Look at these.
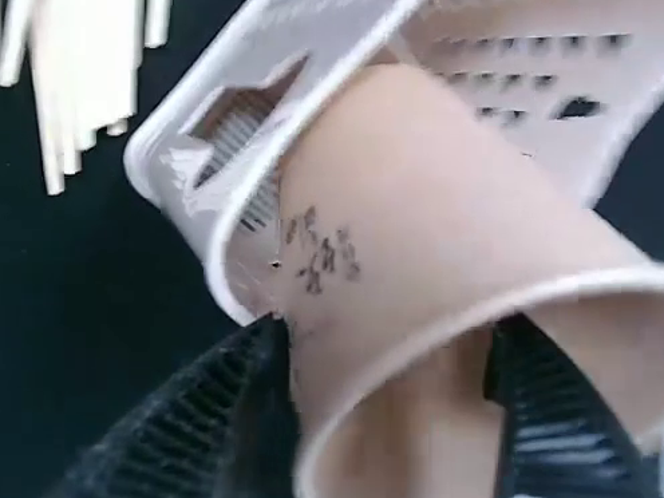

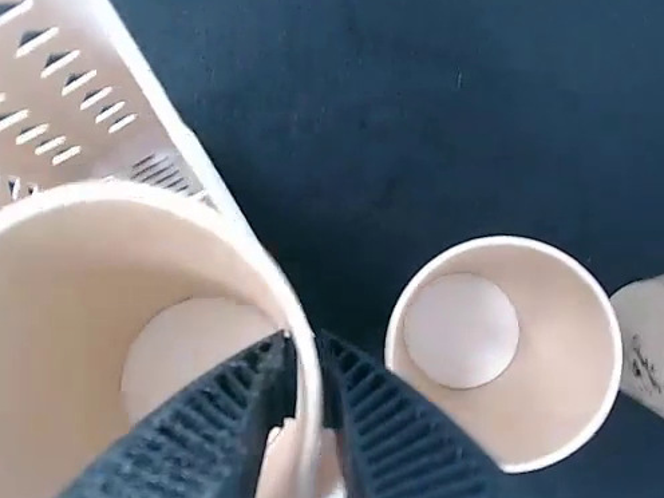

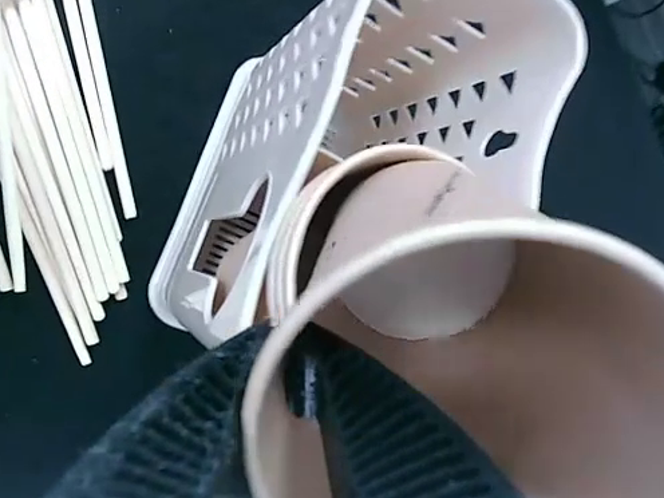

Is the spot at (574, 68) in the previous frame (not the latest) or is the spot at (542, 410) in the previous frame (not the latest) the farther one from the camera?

The spot at (574, 68) in the previous frame (not the latest).

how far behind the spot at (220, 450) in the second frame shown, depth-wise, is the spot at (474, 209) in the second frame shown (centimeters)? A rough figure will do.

18 centimetres.

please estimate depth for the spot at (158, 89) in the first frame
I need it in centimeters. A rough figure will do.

26 centimetres.

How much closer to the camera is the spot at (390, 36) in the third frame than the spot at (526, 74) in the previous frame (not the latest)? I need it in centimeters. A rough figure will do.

4 centimetres.

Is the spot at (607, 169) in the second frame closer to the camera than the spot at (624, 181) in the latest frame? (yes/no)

Yes.

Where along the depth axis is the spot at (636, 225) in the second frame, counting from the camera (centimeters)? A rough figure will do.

27 centimetres.

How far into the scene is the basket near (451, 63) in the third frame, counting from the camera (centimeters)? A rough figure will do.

23 centimetres.

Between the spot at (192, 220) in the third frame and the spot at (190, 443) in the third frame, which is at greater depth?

The spot at (192, 220) in the third frame.

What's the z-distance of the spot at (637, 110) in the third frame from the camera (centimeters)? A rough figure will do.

40 centimetres.

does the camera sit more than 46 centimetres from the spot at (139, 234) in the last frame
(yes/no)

No.

